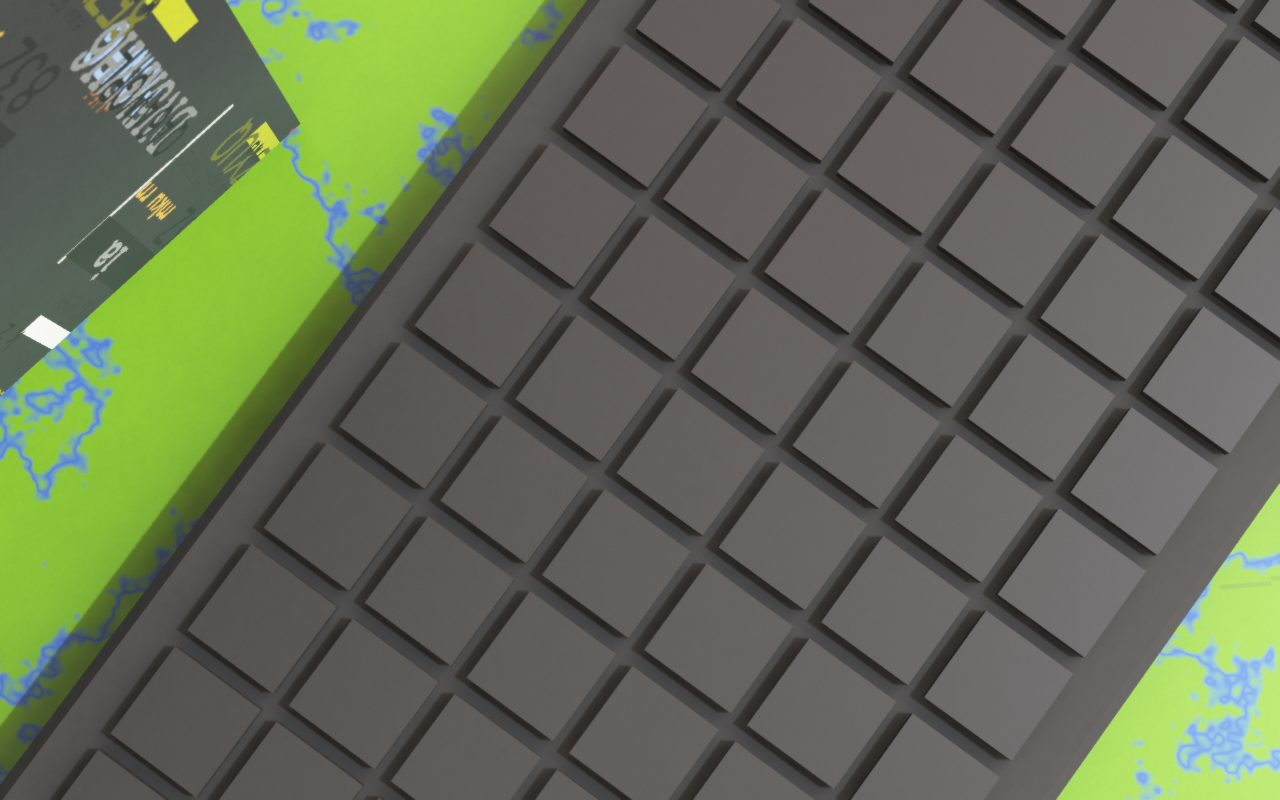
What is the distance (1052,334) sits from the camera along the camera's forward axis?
0.400m

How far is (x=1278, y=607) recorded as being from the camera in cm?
41.0

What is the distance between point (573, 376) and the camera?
0.396 meters

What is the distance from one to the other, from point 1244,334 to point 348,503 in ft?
0.456

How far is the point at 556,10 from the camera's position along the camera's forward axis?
1.376 ft

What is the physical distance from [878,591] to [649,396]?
0.149ft

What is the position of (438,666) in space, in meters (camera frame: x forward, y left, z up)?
(0.395, 0.030, -0.040)

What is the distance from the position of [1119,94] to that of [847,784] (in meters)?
0.114

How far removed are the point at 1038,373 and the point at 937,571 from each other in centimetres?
3.4

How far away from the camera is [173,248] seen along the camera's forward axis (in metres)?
0.415

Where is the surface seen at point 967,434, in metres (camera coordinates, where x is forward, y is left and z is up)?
(0.399, -0.050, -0.005)

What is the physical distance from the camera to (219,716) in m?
0.391

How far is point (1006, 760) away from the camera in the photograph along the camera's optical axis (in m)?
0.394

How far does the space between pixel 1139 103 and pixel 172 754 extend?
177 mm

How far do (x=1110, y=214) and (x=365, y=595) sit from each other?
0.128m

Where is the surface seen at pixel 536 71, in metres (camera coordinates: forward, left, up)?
(0.406, 0.016, 0.051)

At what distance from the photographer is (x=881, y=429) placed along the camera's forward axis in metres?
0.396

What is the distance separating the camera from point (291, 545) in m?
0.394
